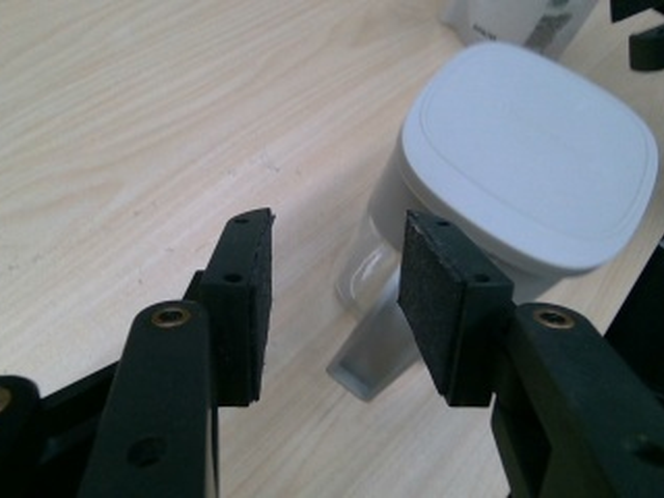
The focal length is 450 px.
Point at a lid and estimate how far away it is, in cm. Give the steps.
Position in the image: (530, 150)
Edges: (421, 96), (636, 225)
Size in pixels = √((636 - 421)² + (225 - 96)²) = 251 px
Actual size ≈ 7.3 cm
Depth = focal length × actual size / size in pixels = 450 × 7.3 / 251 = 13.1 cm
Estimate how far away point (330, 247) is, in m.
0.24
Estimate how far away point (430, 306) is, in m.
0.09
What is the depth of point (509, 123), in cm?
14.0
